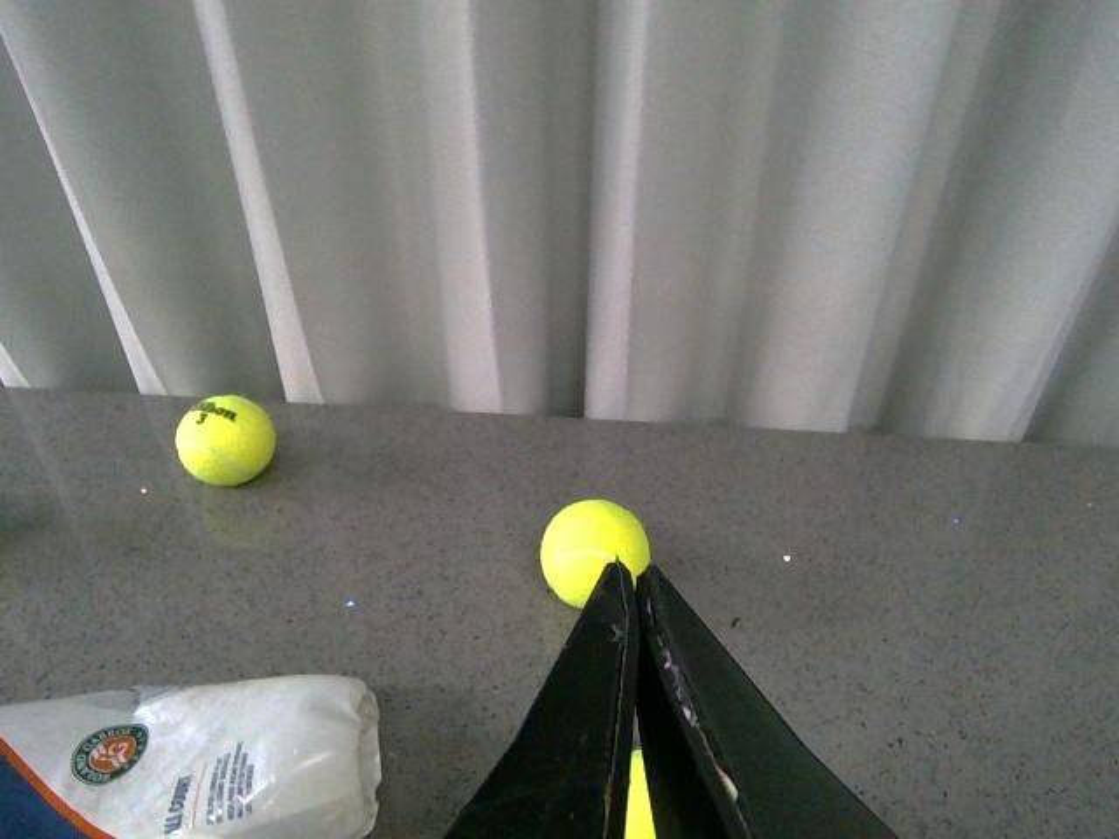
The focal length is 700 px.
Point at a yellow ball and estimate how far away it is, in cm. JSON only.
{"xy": [593, 540], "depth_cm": 40.8}
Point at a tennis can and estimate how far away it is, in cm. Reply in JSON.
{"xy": [194, 757], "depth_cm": 28.4}
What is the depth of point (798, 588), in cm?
45.8
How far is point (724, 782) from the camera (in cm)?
6.2
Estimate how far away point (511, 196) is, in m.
0.53
